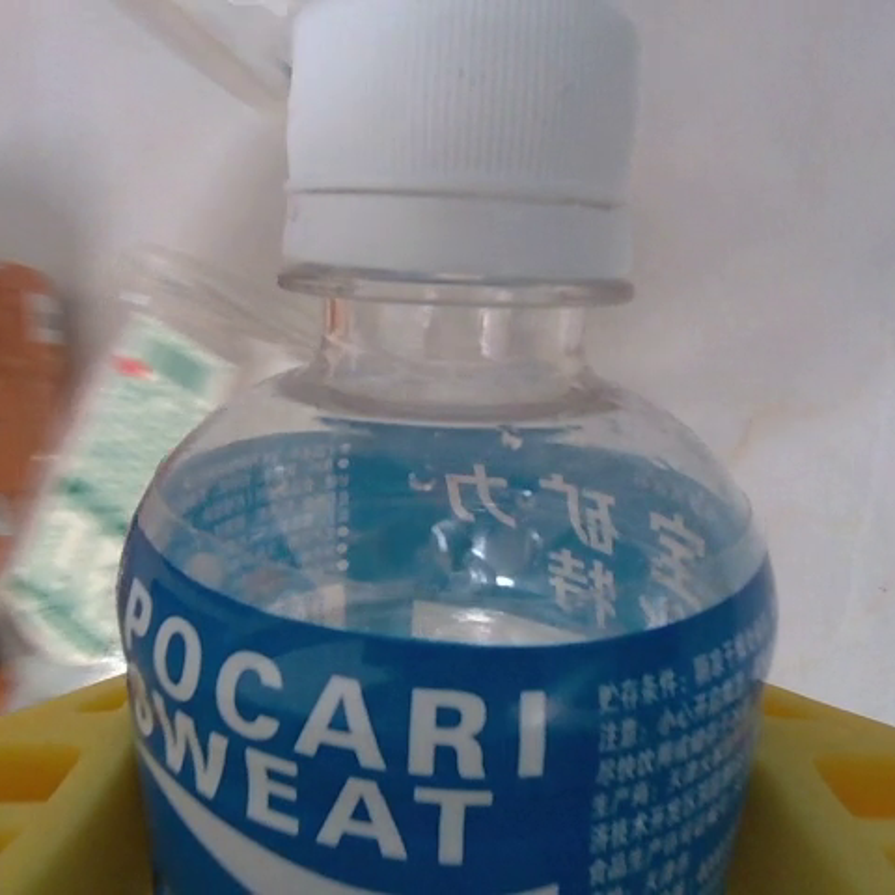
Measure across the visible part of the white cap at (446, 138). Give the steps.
True size ≈ 3.2 cm
Edge pixels: (290, 134), (633, 143)
Size in the image = sqrt((633 - 290)^2 + (143 - 134)^2) = 343 px
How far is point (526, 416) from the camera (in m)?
0.07
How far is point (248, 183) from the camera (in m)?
0.22
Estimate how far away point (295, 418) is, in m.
0.07
